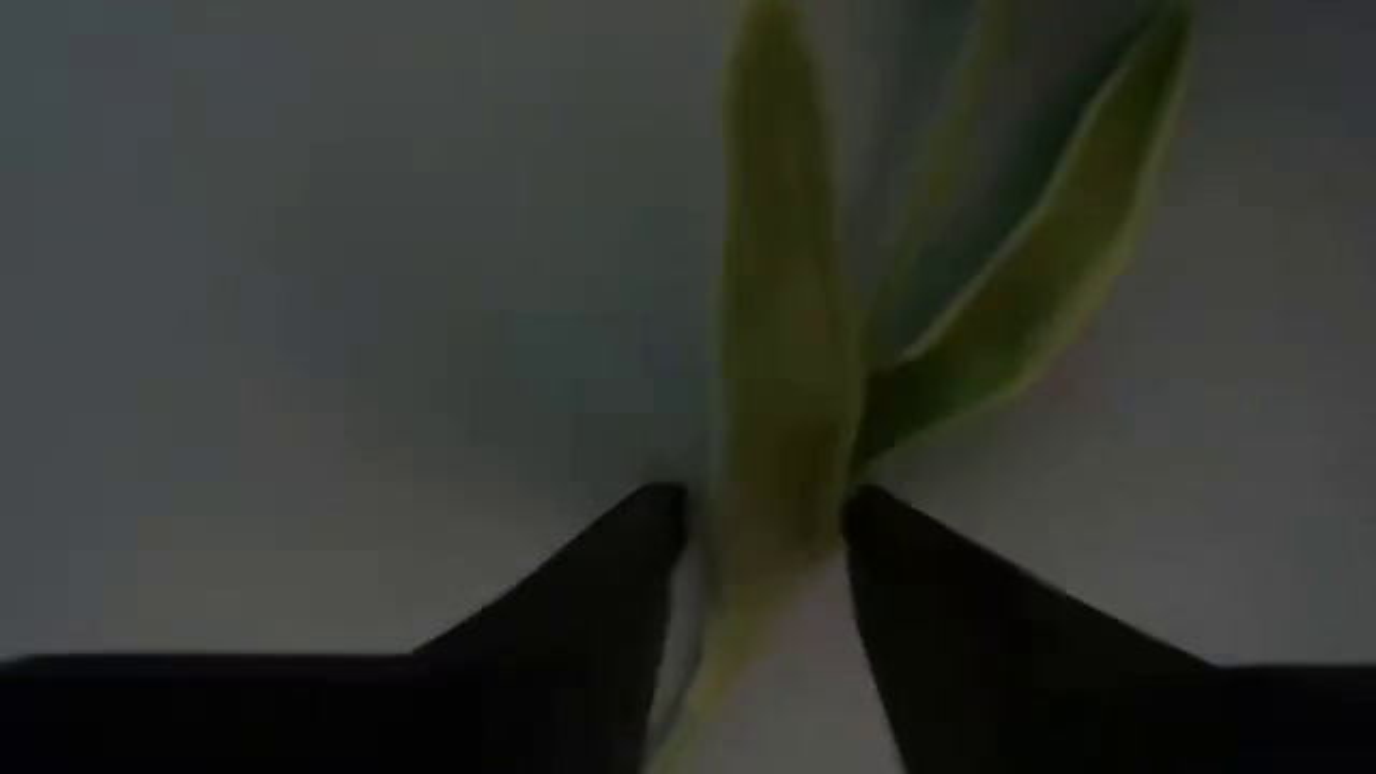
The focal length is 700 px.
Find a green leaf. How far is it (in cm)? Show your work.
Pixel: (1024, 308)
Opposite edges: (1013, 230), (1101, 299)
Span in the image = √((1101 - 1013)² + (299 - 230)²) = 112 px
Real span ≈ 1.4 cm
Depth = focal length · real span / span in the image = 700 · 1.4 / 112 = 8.7 cm
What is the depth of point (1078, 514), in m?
0.104
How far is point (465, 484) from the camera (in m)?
0.099
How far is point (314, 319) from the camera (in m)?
0.089
